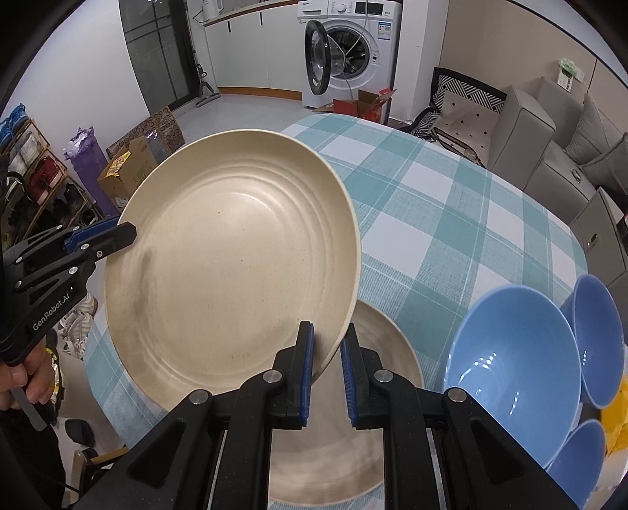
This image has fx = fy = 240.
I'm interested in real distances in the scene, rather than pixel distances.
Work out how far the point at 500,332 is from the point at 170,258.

29.4 cm.

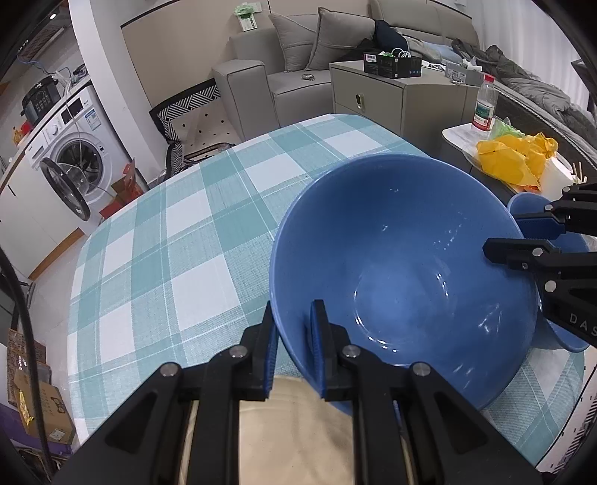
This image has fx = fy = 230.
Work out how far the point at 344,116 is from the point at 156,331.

51.3 cm.

